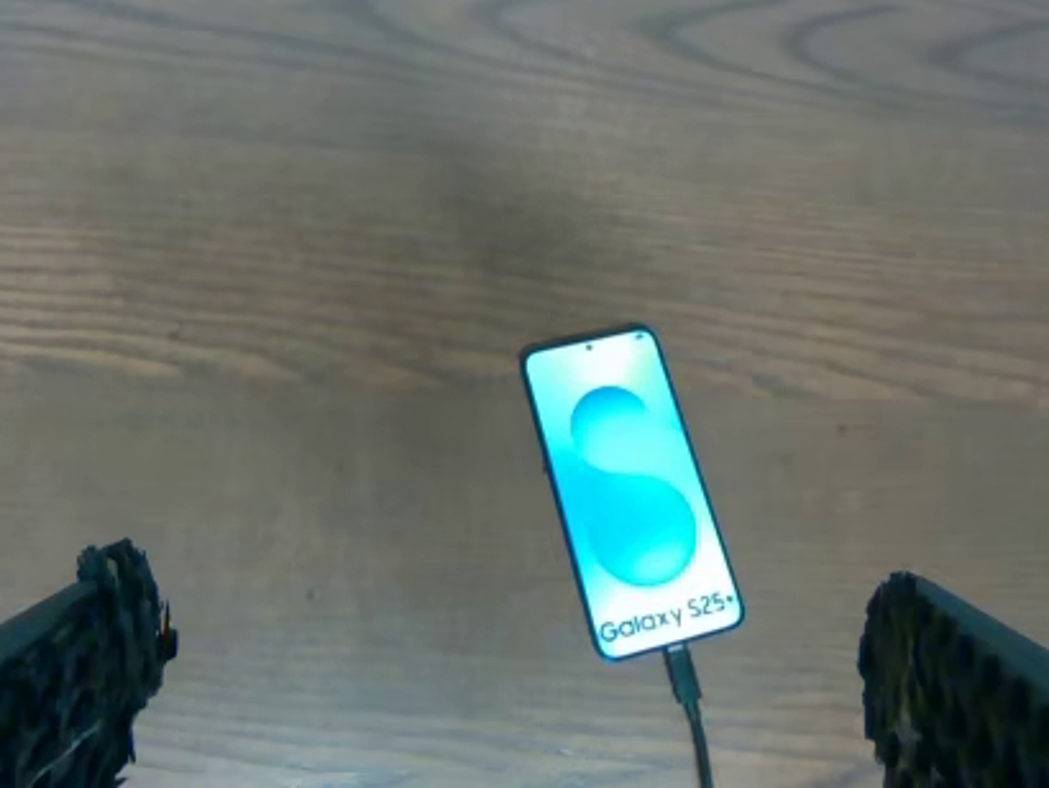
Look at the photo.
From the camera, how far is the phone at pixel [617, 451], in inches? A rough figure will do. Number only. 17
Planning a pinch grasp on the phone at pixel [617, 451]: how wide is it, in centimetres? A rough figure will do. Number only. 7
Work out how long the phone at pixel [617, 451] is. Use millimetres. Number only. 159
